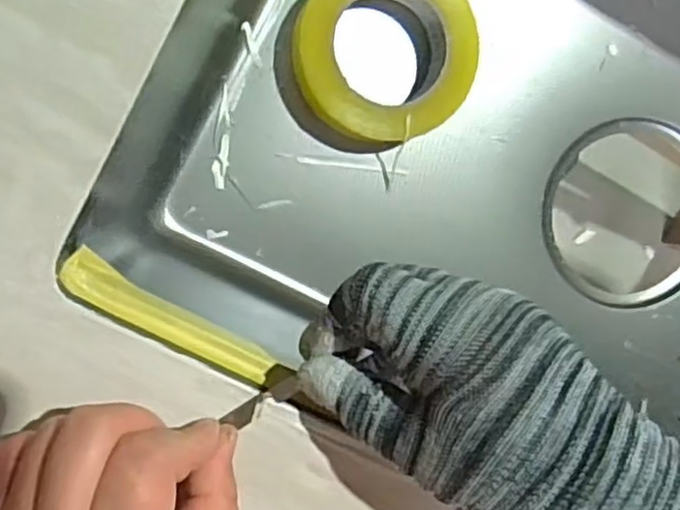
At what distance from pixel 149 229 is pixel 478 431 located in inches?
11.11

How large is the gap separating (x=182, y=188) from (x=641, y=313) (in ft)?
1.157

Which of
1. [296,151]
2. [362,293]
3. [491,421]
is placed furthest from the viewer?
[296,151]

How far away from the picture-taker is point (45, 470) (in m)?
0.240

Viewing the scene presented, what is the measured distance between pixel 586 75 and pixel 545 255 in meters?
0.132

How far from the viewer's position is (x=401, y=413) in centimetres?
26.1

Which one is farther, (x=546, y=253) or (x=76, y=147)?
(x=546, y=253)

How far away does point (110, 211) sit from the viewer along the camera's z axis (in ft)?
1.425

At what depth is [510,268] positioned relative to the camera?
0.526 m

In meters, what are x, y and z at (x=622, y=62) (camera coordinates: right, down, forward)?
(0.201, -0.138, 0.525)

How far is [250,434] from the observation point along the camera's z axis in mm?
291

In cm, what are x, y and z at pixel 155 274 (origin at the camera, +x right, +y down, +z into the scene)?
(-12.0, 1.3, 45.4)

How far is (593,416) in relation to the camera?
0.811 ft

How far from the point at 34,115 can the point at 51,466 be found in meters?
0.129

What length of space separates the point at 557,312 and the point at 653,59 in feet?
0.639

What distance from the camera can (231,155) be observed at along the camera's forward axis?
18.93 inches

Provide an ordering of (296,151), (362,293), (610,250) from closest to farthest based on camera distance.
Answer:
(362,293) → (296,151) → (610,250)

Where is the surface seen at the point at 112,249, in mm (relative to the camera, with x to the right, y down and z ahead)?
(-142, -4, 435)

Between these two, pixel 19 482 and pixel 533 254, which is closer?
pixel 19 482

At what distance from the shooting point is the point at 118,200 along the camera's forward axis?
437 millimetres

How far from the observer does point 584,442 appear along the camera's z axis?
24.0cm

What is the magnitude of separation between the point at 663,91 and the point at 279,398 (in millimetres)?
400

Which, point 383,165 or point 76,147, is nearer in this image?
point 76,147
